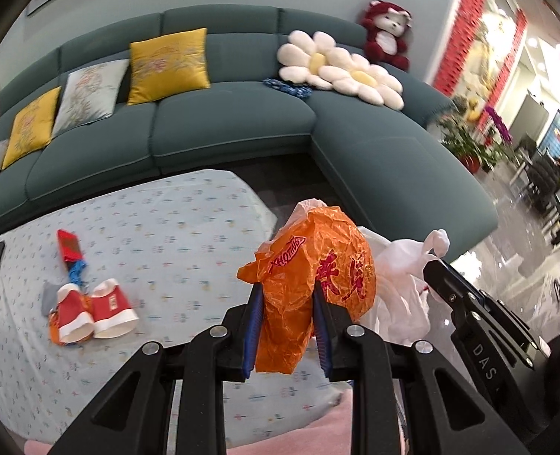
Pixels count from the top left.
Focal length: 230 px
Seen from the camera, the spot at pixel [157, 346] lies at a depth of 2.6 inches.
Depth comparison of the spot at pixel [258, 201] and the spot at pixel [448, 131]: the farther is the spot at pixel [448, 131].
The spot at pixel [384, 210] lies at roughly 24.9 inches from the camera.
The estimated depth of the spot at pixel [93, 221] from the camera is 15.4 inches.
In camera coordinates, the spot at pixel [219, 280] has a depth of 14.1 inches.
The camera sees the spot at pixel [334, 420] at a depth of 8.4 inches.
